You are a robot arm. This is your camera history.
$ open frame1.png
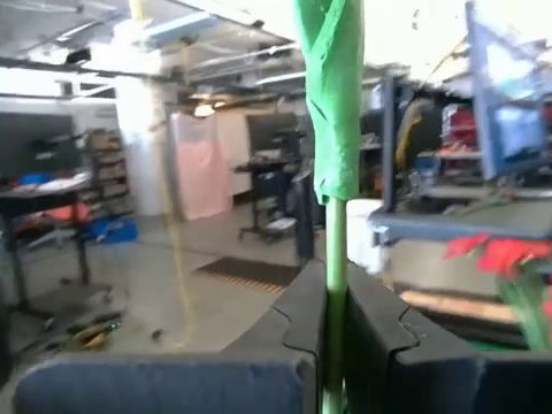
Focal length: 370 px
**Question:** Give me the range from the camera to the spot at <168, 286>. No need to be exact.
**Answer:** 3.4 m from the camera.

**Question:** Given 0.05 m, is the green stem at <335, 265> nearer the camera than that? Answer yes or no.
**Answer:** No.

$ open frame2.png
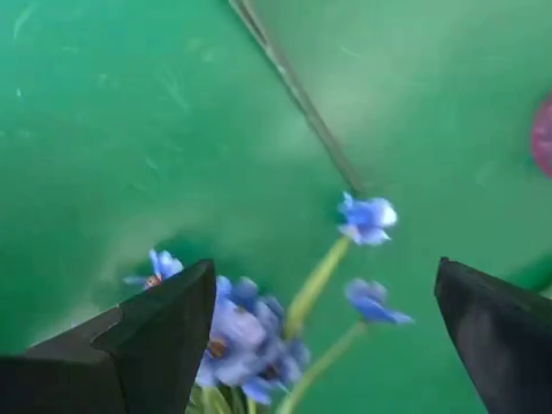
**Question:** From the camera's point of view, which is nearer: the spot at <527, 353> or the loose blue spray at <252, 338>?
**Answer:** The nearer one is the spot at <527, 353>.

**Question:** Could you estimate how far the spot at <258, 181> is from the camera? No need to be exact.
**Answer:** 0.2 m from the camera.

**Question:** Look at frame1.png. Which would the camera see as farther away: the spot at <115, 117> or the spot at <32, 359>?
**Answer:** The spot at <115, 117> is further away.

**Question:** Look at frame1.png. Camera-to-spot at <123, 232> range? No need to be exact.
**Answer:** It's roughly 5.0 m from the lens.

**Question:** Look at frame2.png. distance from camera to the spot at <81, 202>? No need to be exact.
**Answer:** 0.2 m, roughly.

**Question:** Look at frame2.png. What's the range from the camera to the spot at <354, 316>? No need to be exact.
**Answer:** 0.2 m or so.

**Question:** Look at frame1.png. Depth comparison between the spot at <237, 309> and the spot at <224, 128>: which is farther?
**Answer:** The spot at <224, 128> lies farther out.

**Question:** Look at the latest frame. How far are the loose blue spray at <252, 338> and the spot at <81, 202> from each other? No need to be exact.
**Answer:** It comes to 0.1 m.

